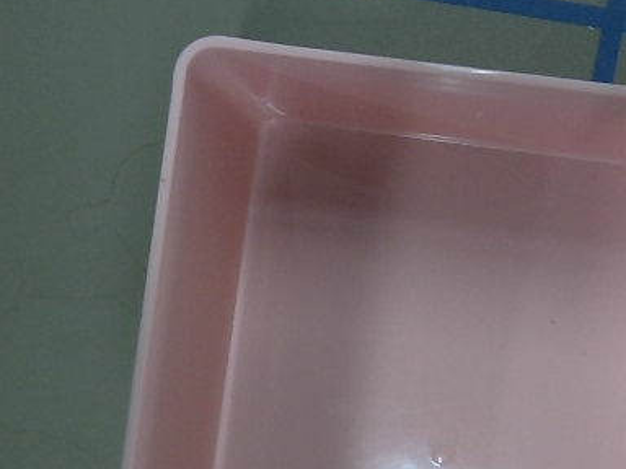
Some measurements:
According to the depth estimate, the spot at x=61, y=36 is 395 mm from the camera.
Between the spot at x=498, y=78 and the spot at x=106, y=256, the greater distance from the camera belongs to the spot at x=106, y=256.
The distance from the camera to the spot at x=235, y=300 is 373 mm.
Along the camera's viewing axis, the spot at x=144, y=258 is 386 mm out.
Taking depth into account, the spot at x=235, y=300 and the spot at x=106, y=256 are 71 mm apart.
